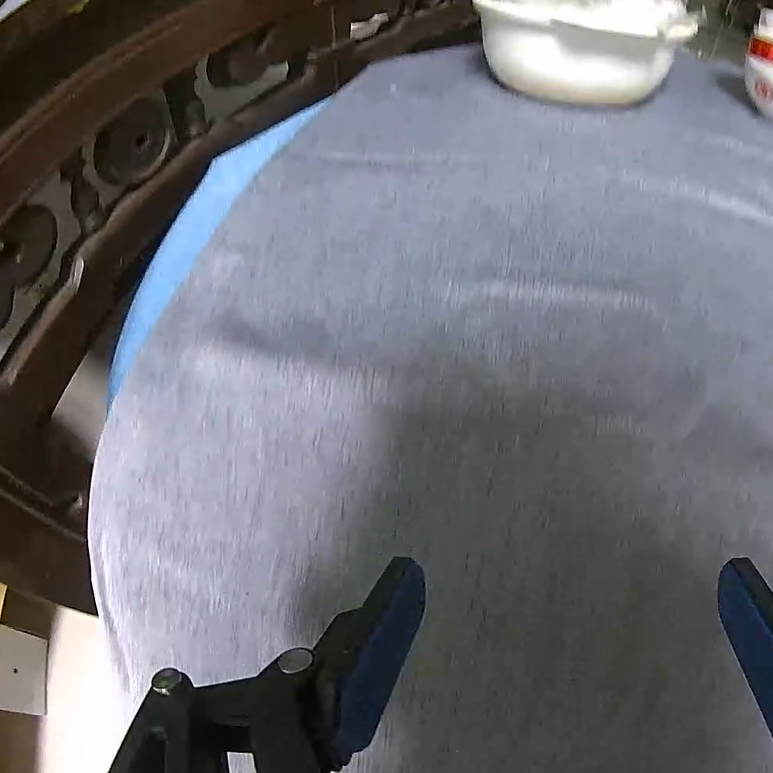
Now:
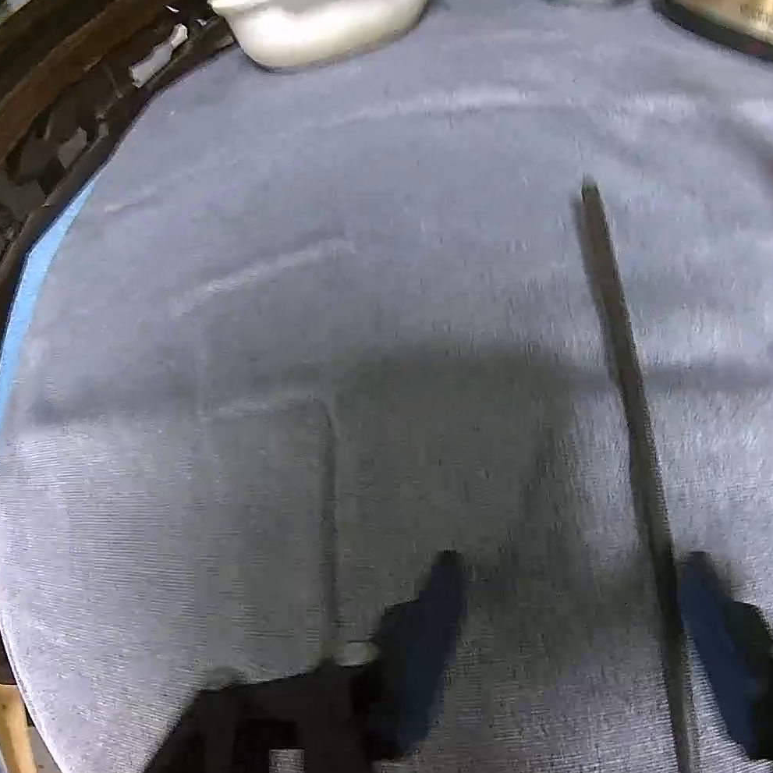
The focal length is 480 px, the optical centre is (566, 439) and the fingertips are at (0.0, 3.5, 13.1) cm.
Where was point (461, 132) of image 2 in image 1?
[728, 237]
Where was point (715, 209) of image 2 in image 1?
out of view
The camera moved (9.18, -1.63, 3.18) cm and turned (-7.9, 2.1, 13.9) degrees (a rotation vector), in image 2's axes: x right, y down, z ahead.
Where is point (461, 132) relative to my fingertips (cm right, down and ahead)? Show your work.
In image 1: (728, 237)
Lens distortion: too large to triangulate
Depth by eye ≈ 18.1 cm
Right of the camera ≈ -4.8 cm
Down from the camera ≈ -13.9 cm
Offset = (right, down, depth) - fingertips = (-4.8, -13.9, 18.1) - (0.0, 3.5, 13.1) = (-4.8, -17.4, 5.0) cm
Between the fingers? no
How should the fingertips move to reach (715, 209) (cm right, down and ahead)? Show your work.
In image 1: out of view, so can't triangulate
Depth by eye ≈ 17.4 cm
Right of the camera ≈ 6.1 cm
Down from the camera ≈ -9.4 cm
Offset = (right, down, depth) - fingertips = (6.1, -9.4, 17.4) - (0.0, 3.5, 13.1) = (6.1, -12.9, 4.3) cm
Between the fingers? no
